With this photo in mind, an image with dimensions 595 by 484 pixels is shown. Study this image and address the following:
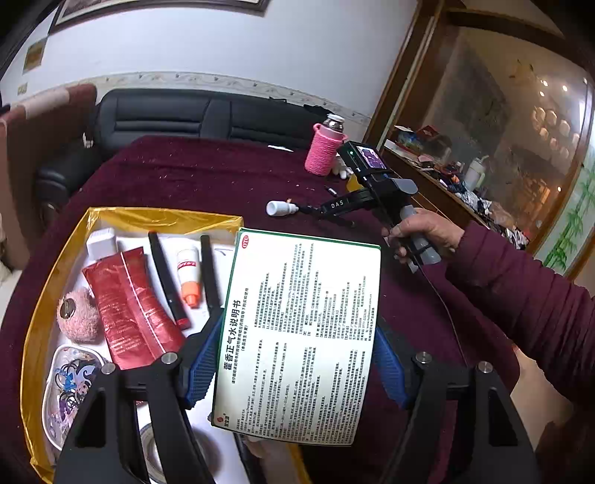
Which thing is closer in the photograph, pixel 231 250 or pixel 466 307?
pixel 231 250

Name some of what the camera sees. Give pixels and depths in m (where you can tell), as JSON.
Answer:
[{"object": "gold-lined tray", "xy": [35, 319]}, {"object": "counter", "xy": [208, 174], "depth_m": 0.457}, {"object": "white printed medicine box", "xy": [297, 335], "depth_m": 0.093}]

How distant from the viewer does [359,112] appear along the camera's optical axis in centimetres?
172.4

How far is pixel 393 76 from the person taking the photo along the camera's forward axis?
4.214 feet

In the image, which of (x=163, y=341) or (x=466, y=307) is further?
(x=466, y=307)

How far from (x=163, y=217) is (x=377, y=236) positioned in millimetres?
416

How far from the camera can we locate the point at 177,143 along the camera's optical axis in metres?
0.554

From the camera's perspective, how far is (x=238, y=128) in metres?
1.322

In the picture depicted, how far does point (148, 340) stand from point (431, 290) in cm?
46.0

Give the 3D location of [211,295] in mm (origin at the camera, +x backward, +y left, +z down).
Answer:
(-226, 90, 46)

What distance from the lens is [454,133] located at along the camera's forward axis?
110.1cm

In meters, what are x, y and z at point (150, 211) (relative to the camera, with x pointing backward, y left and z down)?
(-0.251, 0.189, -0.051)

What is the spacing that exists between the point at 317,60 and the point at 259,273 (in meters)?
1.934

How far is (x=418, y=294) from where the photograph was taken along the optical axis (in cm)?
37.1

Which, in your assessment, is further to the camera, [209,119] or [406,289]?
[209,119]

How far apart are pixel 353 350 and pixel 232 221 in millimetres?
243

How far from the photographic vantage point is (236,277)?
102 millimetres

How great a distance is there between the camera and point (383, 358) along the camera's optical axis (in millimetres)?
85
